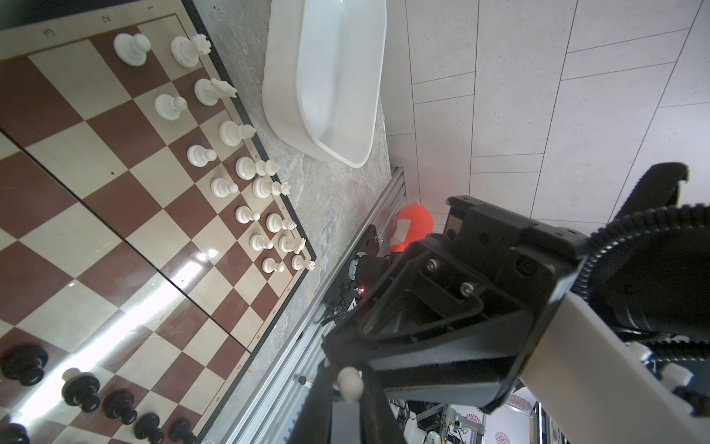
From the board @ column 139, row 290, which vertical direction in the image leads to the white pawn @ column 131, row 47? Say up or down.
up
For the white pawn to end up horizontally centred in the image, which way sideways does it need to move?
right
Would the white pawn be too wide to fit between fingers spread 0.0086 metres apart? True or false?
true
